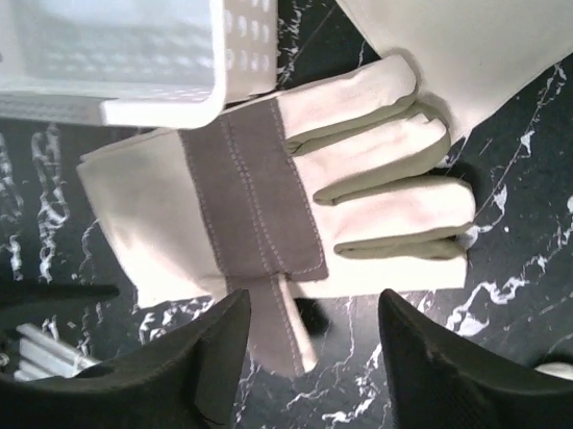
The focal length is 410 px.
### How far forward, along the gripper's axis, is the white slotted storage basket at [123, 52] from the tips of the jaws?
18.3 cm

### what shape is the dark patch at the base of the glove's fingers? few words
roughly rectangular

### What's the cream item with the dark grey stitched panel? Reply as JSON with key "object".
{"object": "work glove"}

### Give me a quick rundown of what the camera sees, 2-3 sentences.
A cream and grey work glove lies flat on a black surface with white marble-like veining. A white plastic basket is at the upper left, partly over the glove, and a plain off-white item is at the upper right. Two dark gripper fingers poke in from the bottom edge.

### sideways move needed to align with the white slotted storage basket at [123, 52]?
left by 12.7 cm

